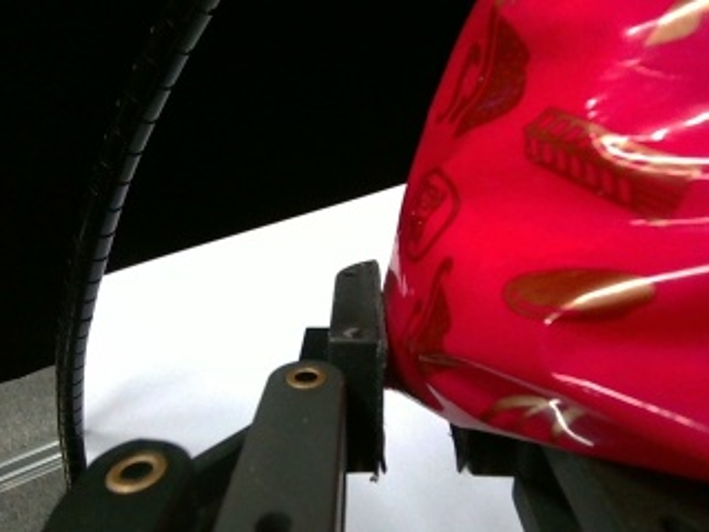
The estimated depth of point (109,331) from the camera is 31.8 centimetres.
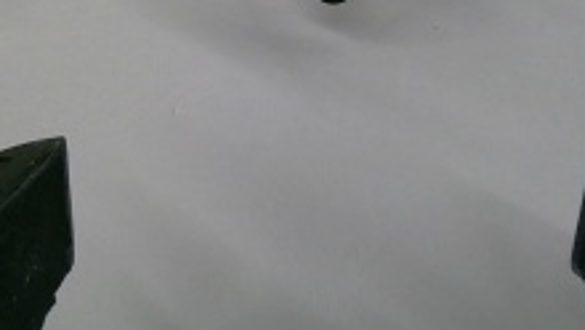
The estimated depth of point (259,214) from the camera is 15.4 centimetres.
